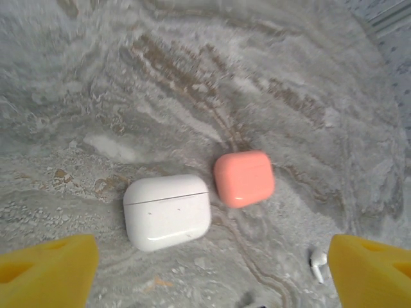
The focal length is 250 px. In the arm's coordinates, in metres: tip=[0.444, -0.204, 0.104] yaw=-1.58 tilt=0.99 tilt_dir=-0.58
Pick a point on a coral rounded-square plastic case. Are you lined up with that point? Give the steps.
Coral rounded-square plastic case: at (243, 178)
Spot straight below the gripper: (132, 244)
Gap right in the picture ≈ 0.083 m
Gap up in the picture ≈ 0.048 m
Picture right, in the arm's axes = (cos(yaw), sin(yaw)) = (cos(-1.58), sin(-1.58)) = (-0.009, -1.000)
Picture up, in the arm's axes = (-sin(yaw), cos(yaw)) = (1.000, -0.009)
Move = gap right * picture right + gap up * picture up = 0.083 * (-0.009, -1.000) + 0.048 * (1.000, -0.009) = (0.047, -0.083) m
New position = tip + move = (0.444, -0.204) + (0.047, -0.083) = (0.491, -0.287) m
Distance to move = sqrt(0.047^2 + (-0.083)^2) = 0.095 m
Lined up (within 0.02 m)? 0.095 >= 0.02, so no
